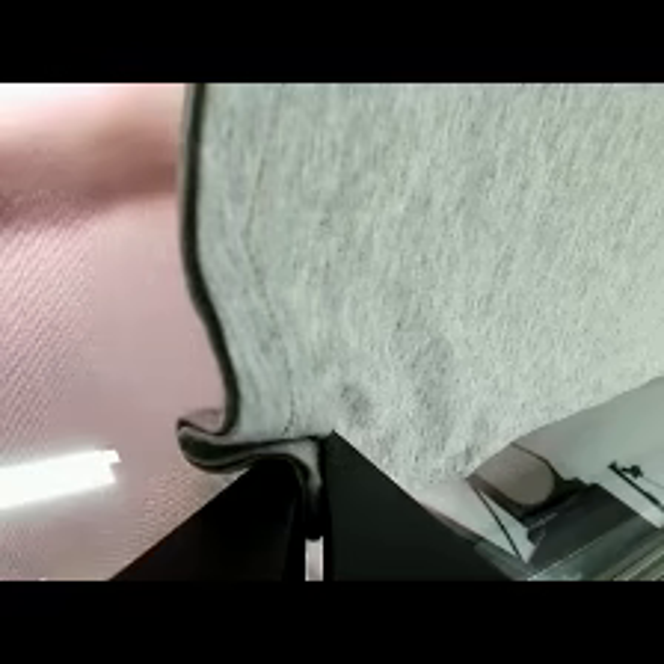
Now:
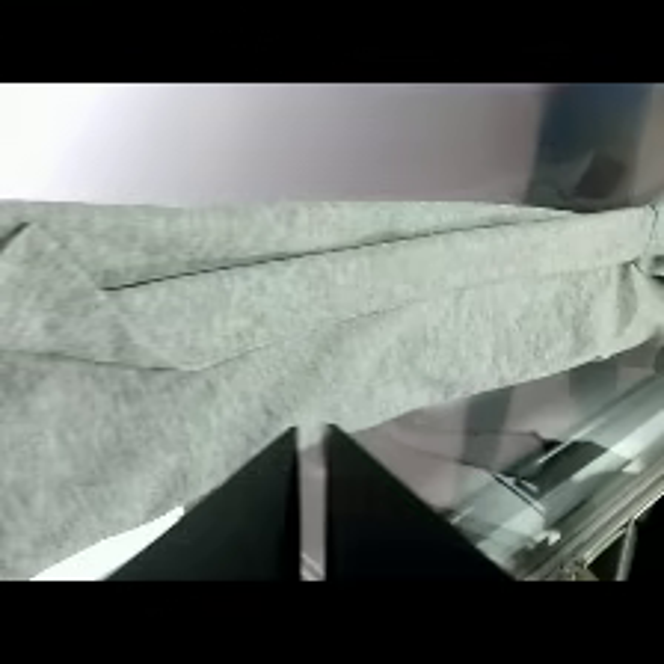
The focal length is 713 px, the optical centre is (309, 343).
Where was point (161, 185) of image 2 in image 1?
out of view
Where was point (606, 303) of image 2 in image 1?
out of view
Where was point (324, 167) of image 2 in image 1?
out of view
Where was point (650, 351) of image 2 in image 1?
out of view
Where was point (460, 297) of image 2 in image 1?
out of view
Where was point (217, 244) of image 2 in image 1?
out of view
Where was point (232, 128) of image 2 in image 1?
out of view
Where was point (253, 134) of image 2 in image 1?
out of view
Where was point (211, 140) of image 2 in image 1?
out of view
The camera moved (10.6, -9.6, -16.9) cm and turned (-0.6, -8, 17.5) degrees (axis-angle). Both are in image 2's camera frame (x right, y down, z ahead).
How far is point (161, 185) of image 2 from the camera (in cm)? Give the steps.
Same point in image 1: out of view, so can't triangulate
Depth by eye ≈ 26.9 cm
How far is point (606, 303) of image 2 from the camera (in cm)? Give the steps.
Same point in image 1: out of view, so can't triangulate
Depth by eye ≈ 48.1 cm
